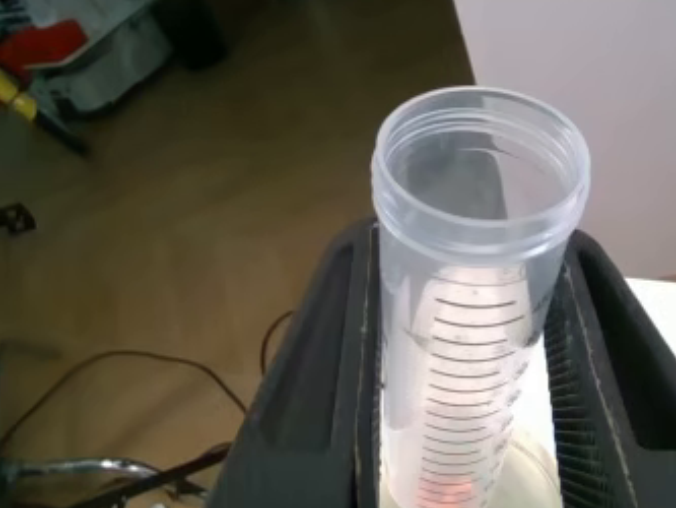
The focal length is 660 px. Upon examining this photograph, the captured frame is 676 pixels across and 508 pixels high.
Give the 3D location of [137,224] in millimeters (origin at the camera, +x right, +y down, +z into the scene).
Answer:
(-620, -91, 2106)

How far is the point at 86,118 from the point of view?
2.864 m

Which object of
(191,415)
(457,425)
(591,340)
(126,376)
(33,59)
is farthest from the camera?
(33,59)

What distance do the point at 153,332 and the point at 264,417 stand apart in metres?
1.683

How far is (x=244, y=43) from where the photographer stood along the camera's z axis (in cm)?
286.1

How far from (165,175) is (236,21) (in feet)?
3.741

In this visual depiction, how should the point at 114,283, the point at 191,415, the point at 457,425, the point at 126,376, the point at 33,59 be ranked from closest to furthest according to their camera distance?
the point at 457,425 < the point at 191,415 < the point at 126,376 < the point at 114,283 < the point at 33,59

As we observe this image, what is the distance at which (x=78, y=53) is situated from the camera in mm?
2721

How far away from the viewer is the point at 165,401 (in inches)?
58.99

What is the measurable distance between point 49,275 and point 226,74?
1.088 metres

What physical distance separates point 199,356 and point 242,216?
0.497 meters

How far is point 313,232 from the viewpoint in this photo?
1.736 meters

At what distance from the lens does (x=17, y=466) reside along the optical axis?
132.8 centimetres

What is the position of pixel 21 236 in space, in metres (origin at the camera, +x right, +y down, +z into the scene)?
(-1.082, -0.058, 2.350)

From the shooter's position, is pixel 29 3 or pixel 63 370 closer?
pixel 63 370

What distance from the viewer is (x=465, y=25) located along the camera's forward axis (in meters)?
0.909

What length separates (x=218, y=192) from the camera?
2.056 meters

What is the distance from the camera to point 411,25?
7.824ft

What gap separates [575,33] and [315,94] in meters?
1.476

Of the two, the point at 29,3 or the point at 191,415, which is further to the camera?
the point at 29,3

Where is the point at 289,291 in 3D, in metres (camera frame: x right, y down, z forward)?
(-0.114, 0.092, 1.607)

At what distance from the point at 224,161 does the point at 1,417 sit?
0.982m

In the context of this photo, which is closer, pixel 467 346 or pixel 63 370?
pixel 467 346
